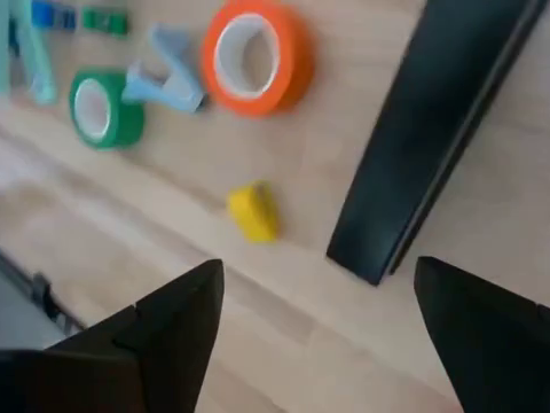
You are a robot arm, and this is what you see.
Operator: camera distance: pixel (499, 150) less than pixel (217, 302)?
[1] No [2] Yes
Robot: 1
Operator: Pixel (80, 170) — depth?
[1] 52.3 centimeters [2] 24.6 centimeters [3] 76.3 centimeters [4] 35.9 centimeters
Robot: 4
Operator: Please report the distance between the lens and pixel (206, 348).
[1] 18.7 centimeters [2] 9.1 centimeters
Robot: 2
Operator: how far behind pixel (447, 145), depth-wise, is pixel (358, 238)?
[1] 1.9 centimeters [2] 7.1 centimeters [3] 3.7 centimeters
Robot: 3
Operator: Could you estimate how far pixel (84, 220) is from the camera?
[1] 37.8 centimeters [2] 23.5 centimeters [3] 14.6 centimeters [4] 9.0 centimeters
Robot: 1
Operator: distance from pixel (84, 220) to pixel (358, 238)?
[1] 47.8 centimeters [2] 20.0 centimeters [3] 73.8 centimeters [4] 30.9 centimeters
Robot: 4
